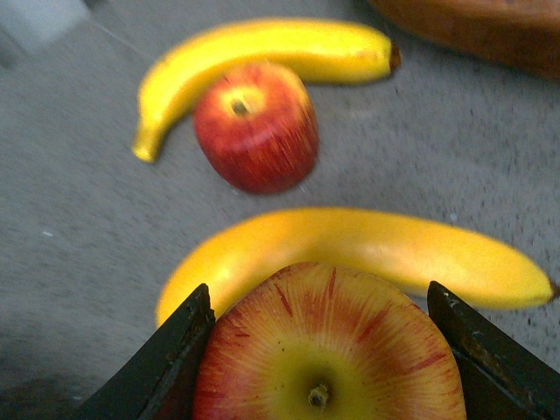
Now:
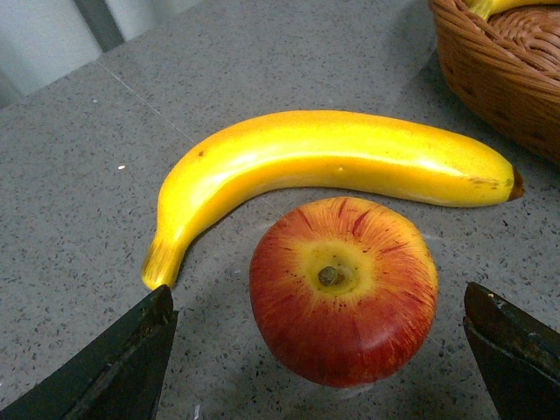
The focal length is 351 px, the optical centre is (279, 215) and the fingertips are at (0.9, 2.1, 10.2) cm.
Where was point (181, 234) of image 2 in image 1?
[157, 119]
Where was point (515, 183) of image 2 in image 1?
[392, 52]
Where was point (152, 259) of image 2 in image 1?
[139, 138]
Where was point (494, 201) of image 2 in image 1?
[382, 71]
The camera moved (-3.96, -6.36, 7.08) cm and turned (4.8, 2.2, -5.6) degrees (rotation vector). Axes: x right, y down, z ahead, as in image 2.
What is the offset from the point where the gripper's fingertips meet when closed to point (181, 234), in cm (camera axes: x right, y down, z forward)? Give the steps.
In image 1: (157, 119)
Lens distortion: small
With the camera's turn undone = (157, 119) rotated by (-4.8, -2.2, 5.6) degrees = (153, 137)
Shift in y = 137 - 234 = -97 px
Pixels from centre = 137 - 215 = -78 px
Depth = (focal length * move down - pixels from centre * move ahead) / shift = (351 * (-6.36) - (-78) * 7.08) / (-97) = (-2232.36 - (-552.24)) / (-97) = -1680.12 / (-97) = 17.3 cm
Right of the camera = (x - centre x) * depth / focal length = (181 - 279) * 17.3 / 351 = -4.8 cm
Down from the camera = (y - centre y) * depth / focal length = (234 - 215) * 17.3 / 351 = 0.9 cm
Offset = (right, down, depth) - fingertips = (-4.8, 0.9, 17.3) - (0.9, 2.1, 10.2) = (-5.7, -1.2, 7.1) cm
Between the fingers? no
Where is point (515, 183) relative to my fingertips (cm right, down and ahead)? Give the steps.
In image 1: (392, 52)
Lens distortion: small
With the camera's turn undone = (392, 52) rotated by (-4.8, -2.2, 5.6) degrees = (387, 99)
Shift in x = 387 - 515 = -128 px
Pixels from centre = 387 - 279 = 108 px
Depth = (focal length * move right - pixels from centre * move ahead) / shift = (351 * (-3.96) - 108 * 7.08) / (-128) = (-1389.96 - 764.64) / (-128) = -2154.6 / (-128) = 16.8 cm
Right of the camera = (x - centre x) * depth / focal length = (515 - 279) * 16.8 / 351 = 11.3 cm
Down from the camera = (y - centre y) * depth / focal length = (183 - 215) * 16.8 / 351 = -1.5 cm
Offset = (right, down, depth) - fingertips = (11.3, -1.5, 16.8) - (0.9, 2.1, 10.2) = (10.4, -3.6, 6.6) cm
Between the fingers? no
